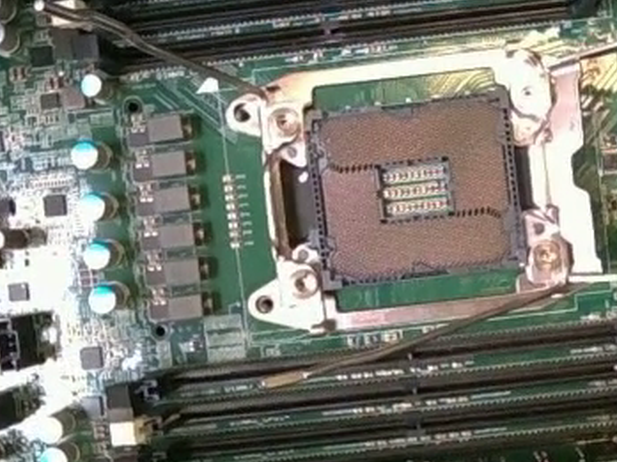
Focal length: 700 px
Tell me the distance from the camera to the spot at (x=199, y=441). (in centimetres) Format: JSON
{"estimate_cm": 20.7}
depth from camera for the spot at (x=178, y=151)
(in centimetres) Format: JSON
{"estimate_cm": 20.6}
Find the distance between the spot at (x=479, y=84) and the camera. (in centimetres) Format: JSON
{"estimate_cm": 19.9}
Camera distance of the spot at (x=222, y=280), in centimetres? Format: JSON
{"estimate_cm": 21.0}
How far off is the spot at (x=178, y=151) from the spot at (x=199, y=441), in centimetres? Format: JSON
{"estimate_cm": 8.5}
What's the distance between the spot at (x=233, y=452) and the spot at (x=222, y=280), in centimetres? Format: JSON
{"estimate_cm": 5.1}
the depth at the spot at (x=543, y=80), in centimetres? Format: JSON
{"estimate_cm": 19.3}
